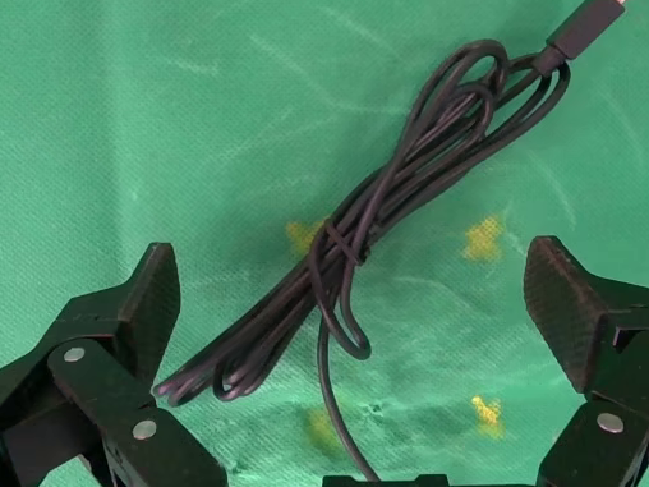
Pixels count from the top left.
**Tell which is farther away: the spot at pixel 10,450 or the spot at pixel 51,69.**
the spot at pixel 51,69

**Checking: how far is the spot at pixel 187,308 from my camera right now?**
roughly 6.8 in

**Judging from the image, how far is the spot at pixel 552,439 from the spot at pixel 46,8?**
roughly 8.3 in

